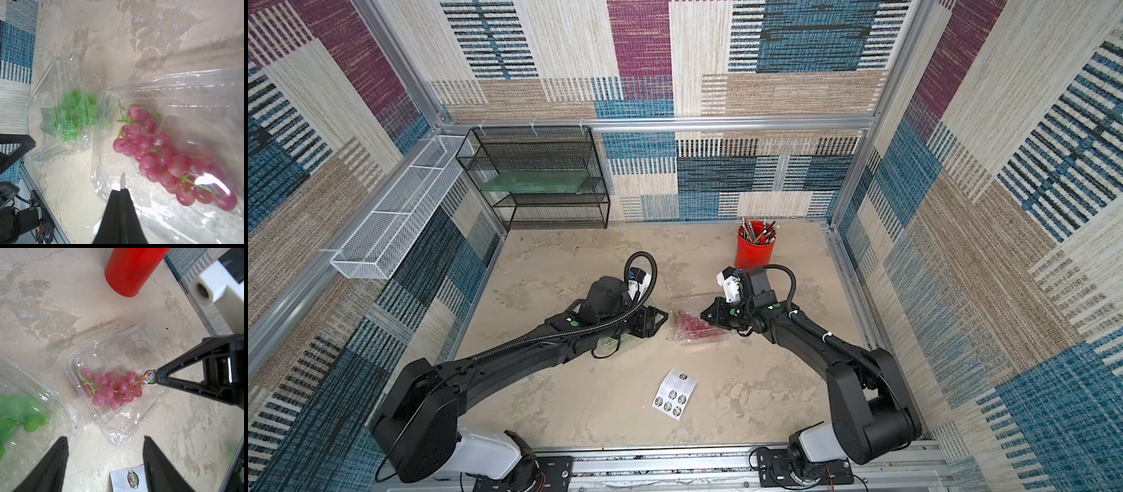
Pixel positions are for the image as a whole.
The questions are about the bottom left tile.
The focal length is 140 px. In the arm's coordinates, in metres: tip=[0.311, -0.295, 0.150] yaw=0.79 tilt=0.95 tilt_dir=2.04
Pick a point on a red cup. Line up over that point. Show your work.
Red cup: at (130, 271)
Going straight down, the gripper lands at: (70, 436)
Gap right in the picture ≈ 0.088 m
Gap up in the picture ≈ 0.316 m
Picture right, in the arm's axes = (cos(yaw), sin(yaw)) = (cos(0.79), sin(0.79)) = (0.704, 0.710)
Picture up, in the arm's axes = (-sin(yaw), cos(yaw)) = (-0.710, 0.704)
Move = gap right · picture right + gap up · picture up = 0.088 · (0.704, 0.710) + 0.316 · (-0.710, 0.704) = (-0.162, 0.285) m
Target = tip + move = (0.311, -0.295) + (-0.162, 0.285) = (0.149, -0.010) m
Length of the move = √((-0.162)² + 0.285²) = 0.328 m
Lined up already (within 0.02 m)? 0.328 ≥ 0.02, so no
